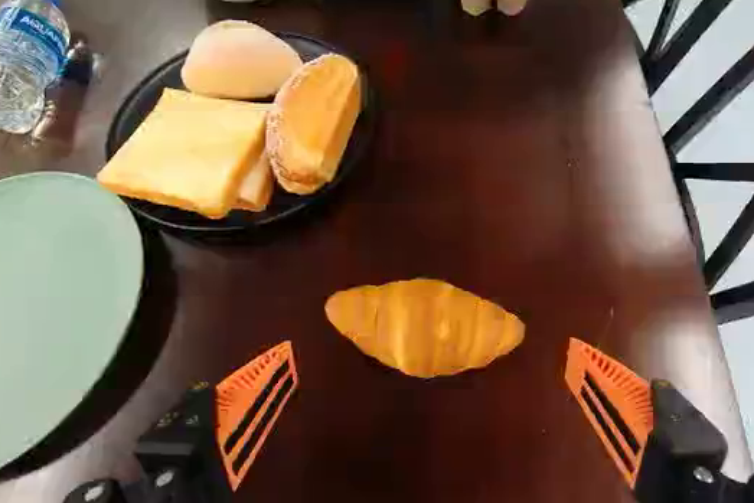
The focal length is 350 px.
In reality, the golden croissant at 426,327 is 66 mm wide.
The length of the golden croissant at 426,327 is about 125 mm.
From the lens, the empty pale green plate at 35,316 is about 263 mm away.
